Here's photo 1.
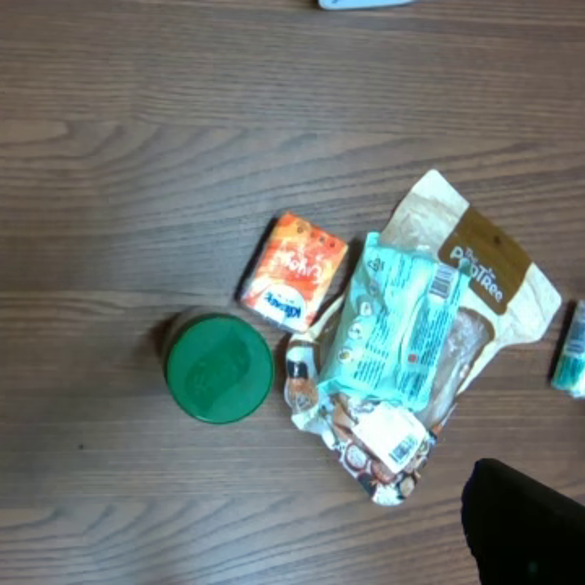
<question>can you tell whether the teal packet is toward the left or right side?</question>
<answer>right</answer>
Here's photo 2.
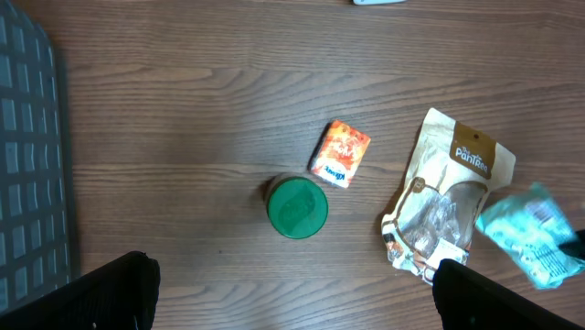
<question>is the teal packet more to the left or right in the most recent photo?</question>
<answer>right</answer>
